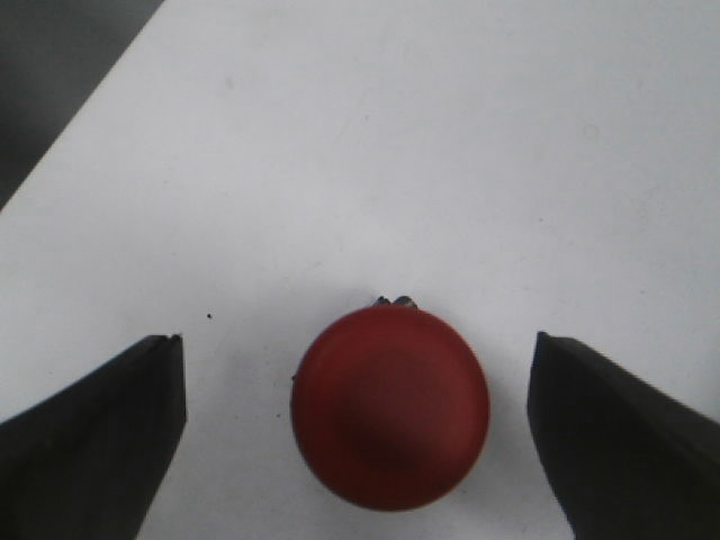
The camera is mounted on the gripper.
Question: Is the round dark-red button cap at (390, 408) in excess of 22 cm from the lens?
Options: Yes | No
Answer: No

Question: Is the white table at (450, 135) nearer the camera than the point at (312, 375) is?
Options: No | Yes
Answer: No

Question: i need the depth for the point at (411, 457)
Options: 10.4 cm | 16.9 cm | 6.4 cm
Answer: 10.4 cm

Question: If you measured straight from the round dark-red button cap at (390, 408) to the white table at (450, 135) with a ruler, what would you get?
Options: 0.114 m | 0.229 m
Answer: 0.114 m

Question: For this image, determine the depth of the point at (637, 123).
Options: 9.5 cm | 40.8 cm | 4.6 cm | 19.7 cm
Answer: 19.7 cm

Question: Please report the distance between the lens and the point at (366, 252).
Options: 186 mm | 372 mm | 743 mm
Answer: 186 mm

